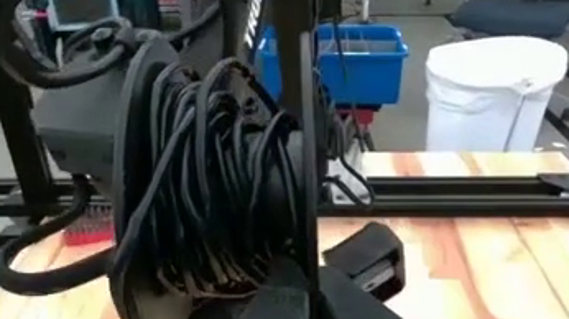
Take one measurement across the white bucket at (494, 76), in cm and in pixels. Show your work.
True size ≈ 39.9 cm
Edges: (426, 93), (551, 93)
Apparent size = 551 - 426 = 125 px
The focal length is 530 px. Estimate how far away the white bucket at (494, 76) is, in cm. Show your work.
Depth = focal length * true size / apparent size = 530 * 39.9 / 125 = 169.2 cm
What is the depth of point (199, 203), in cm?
12.7
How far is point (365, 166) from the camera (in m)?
0.80
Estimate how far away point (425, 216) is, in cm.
68.9
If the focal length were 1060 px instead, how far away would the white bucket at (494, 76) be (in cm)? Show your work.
Depth = focal length * true size / apparent size = 1060 * 39.9 / 125 = 338.4 cm
